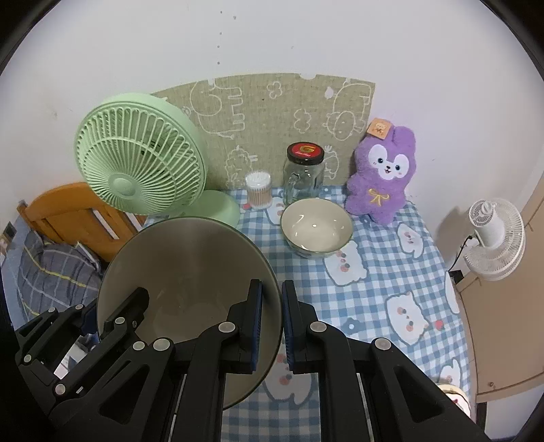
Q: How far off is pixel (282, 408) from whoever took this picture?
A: About 22.3 centimeters.
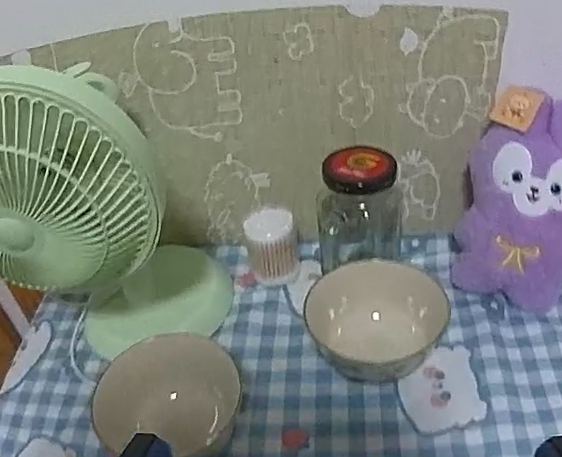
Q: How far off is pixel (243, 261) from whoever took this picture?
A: About 61.7 centimeters.
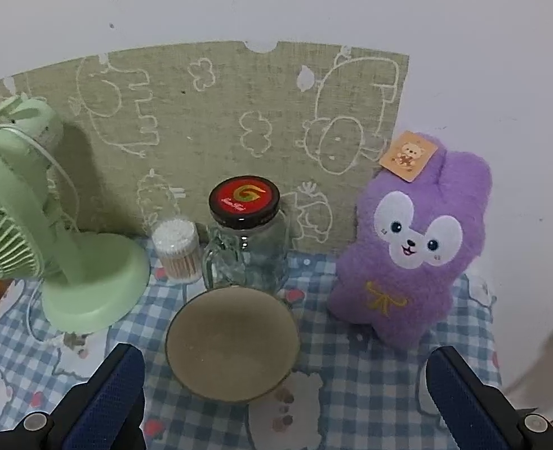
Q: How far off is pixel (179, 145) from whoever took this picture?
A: About 39.1 centimeters.
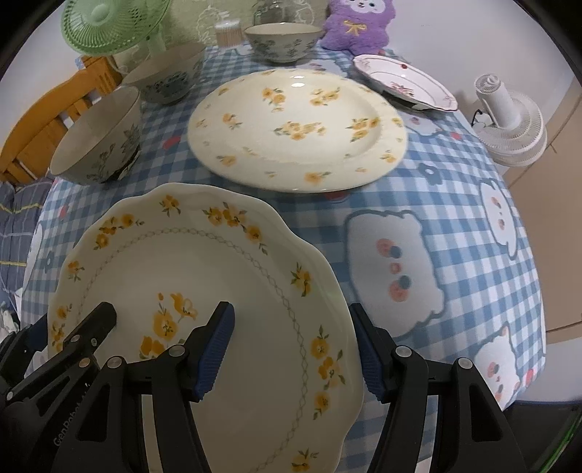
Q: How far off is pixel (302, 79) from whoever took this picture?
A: About 21.2 centimeters.
